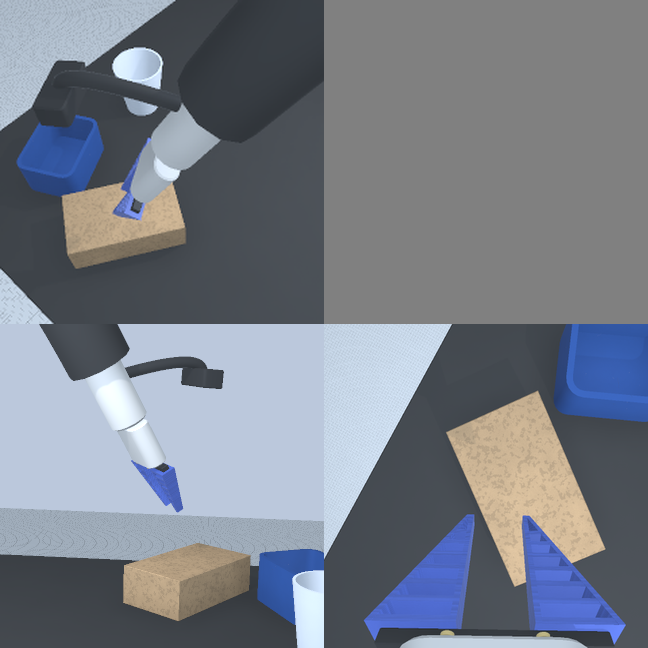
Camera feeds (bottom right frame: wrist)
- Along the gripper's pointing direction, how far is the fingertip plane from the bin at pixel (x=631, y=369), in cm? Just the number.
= 16.4
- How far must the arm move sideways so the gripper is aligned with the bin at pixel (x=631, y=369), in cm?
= 13.6 to the right
